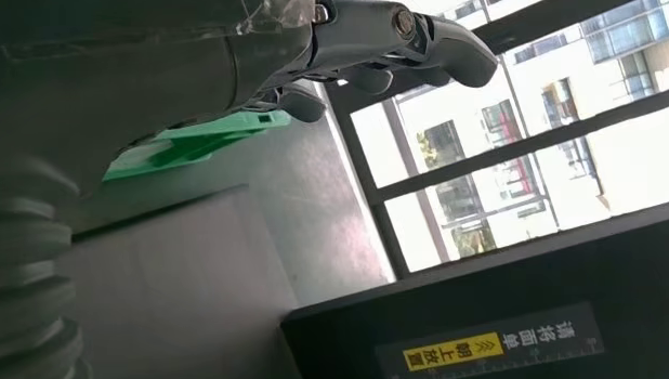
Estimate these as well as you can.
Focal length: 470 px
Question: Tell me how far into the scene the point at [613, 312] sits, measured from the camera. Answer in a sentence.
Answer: The camera is separated from the point at [613, 312] by 376 mm.

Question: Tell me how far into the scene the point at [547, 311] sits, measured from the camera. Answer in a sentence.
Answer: The camera is separated from the point at [547, 311] by 398 mm.

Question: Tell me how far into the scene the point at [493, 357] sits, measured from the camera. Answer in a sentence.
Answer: The camera is separated from the point at [493, 357] by 423 mm.

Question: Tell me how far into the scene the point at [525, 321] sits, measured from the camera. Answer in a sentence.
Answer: The camera is separated from the point at [525, 321] by 407 mm.

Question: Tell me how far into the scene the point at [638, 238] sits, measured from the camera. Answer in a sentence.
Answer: The camera is separated from the point at [638, 238] by 362 mm.

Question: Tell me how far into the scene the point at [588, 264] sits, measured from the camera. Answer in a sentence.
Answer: The camera is separated from the point at [588, 264] by 380 mm.

